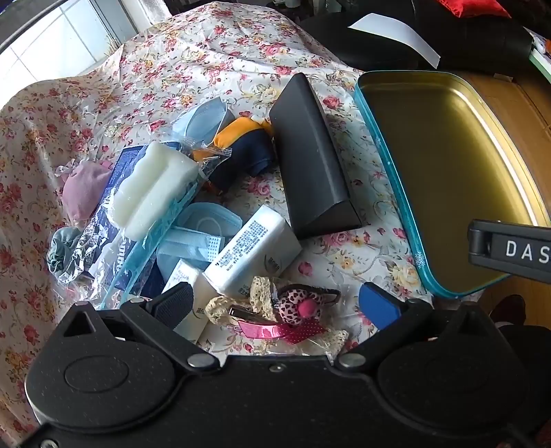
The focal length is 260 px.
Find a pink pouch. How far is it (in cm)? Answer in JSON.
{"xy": [85, 184], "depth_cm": 26.8}
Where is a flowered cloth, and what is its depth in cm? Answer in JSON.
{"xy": [240, 53], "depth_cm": 36.9}
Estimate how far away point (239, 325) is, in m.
0.190
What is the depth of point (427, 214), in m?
0.231
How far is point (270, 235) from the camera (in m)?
0.181
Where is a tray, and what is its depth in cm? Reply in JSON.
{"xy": [454, 167], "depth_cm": 24.8}
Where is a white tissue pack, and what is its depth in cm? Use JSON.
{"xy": [267, 244], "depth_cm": 18.0}
